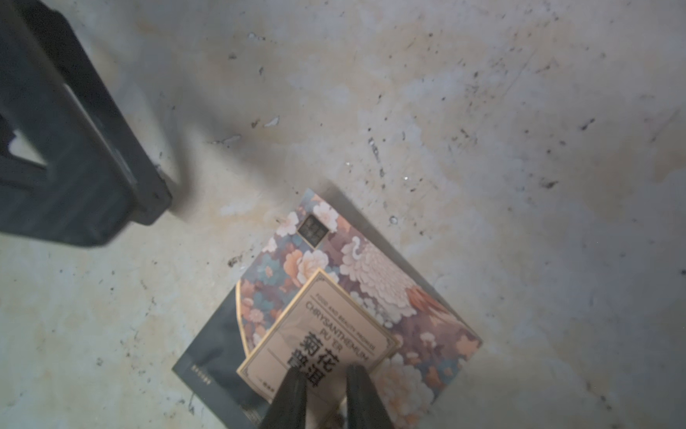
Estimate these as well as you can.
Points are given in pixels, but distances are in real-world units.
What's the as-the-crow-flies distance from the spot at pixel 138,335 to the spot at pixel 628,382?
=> 17.9 cm
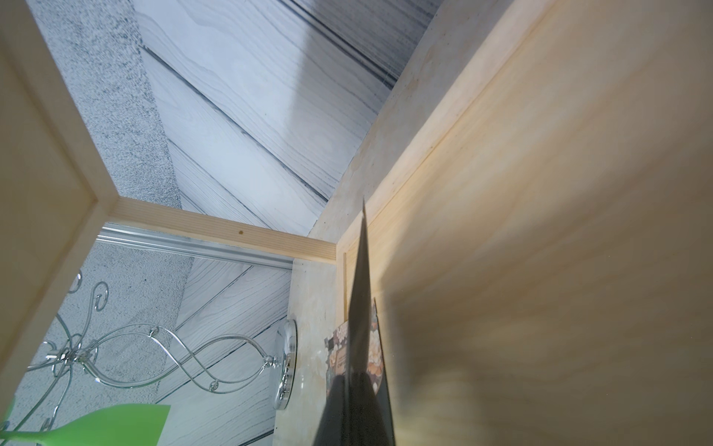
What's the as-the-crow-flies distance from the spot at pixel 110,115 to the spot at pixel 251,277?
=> 40.1 cm
